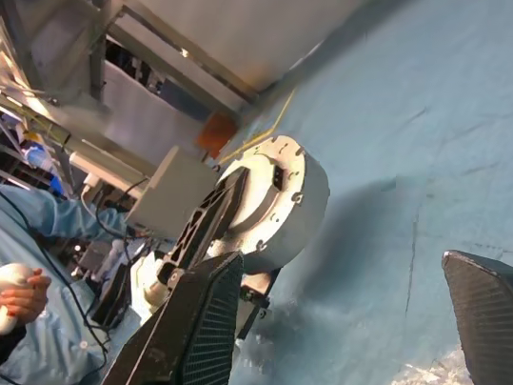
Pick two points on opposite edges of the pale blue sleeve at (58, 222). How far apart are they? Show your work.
Actual size: about 9.4 cm
Edges: (55, 235), (65, 200)
Size in pixels = sqrt((65 - 55)^2 + (235 - 200)^2) = 36 px
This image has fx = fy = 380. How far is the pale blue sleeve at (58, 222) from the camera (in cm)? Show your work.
Depth = focal length * actual size / size in pixels = 380 * 9.4 / 36 = 99.2 cm
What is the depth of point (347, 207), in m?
0.30
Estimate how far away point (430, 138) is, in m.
0.26
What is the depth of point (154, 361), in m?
0.06
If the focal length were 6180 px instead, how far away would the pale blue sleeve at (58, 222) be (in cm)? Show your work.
Depth = focal length * actual size / size in pixels = 6180 * 9.4 / 36 = 1613.7 cm
